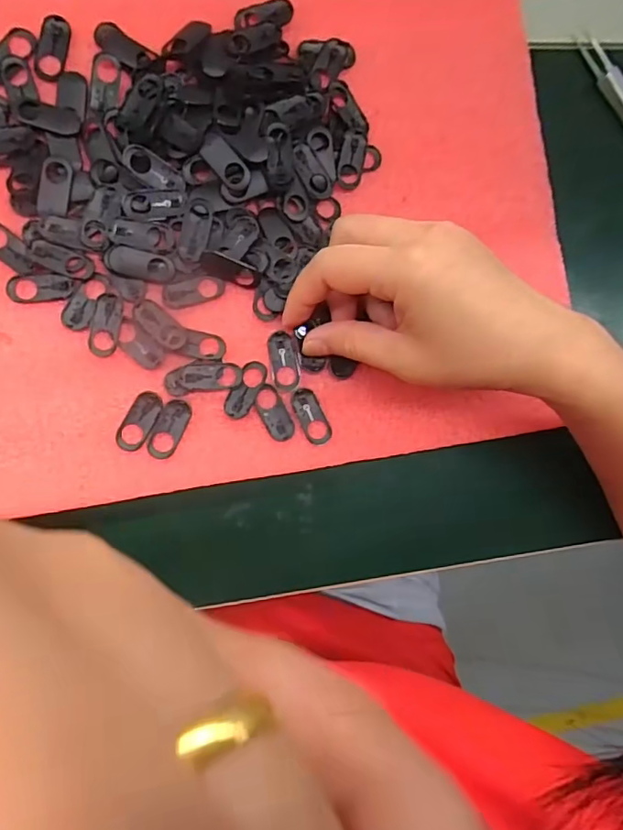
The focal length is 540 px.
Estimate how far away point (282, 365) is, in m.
0.281
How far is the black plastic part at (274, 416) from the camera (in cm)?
28.2
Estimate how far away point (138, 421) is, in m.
0.268
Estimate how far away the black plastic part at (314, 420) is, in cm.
28.4
